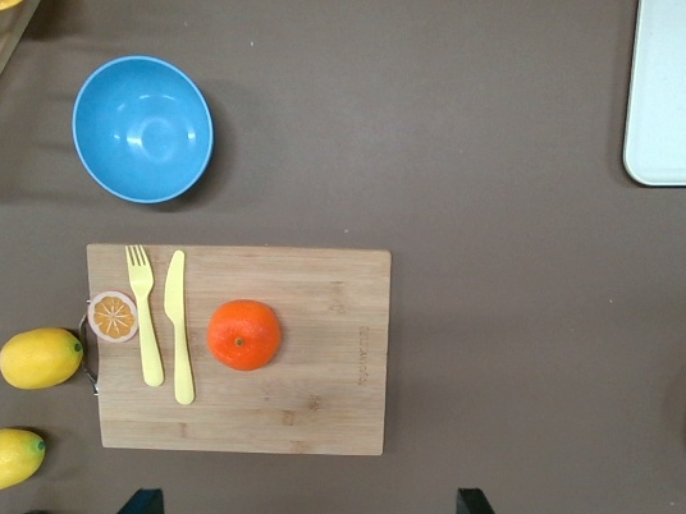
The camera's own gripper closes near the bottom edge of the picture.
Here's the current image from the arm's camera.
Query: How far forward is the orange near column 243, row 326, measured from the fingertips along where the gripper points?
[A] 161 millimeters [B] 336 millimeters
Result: B
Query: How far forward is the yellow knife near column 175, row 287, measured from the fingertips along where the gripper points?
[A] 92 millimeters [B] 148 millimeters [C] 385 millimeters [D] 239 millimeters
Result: C
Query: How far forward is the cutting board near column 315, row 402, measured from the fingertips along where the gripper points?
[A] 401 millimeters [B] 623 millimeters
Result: A
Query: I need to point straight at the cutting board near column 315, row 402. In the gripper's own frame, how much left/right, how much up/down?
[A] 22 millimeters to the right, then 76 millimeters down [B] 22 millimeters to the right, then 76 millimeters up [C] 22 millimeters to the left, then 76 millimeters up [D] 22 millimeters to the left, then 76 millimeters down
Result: D
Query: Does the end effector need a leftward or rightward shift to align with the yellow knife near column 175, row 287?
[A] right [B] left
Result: B
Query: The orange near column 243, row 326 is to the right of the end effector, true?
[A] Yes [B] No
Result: B
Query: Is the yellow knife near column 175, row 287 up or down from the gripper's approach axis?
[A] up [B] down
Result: A
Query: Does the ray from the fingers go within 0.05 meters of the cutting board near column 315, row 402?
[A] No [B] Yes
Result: A
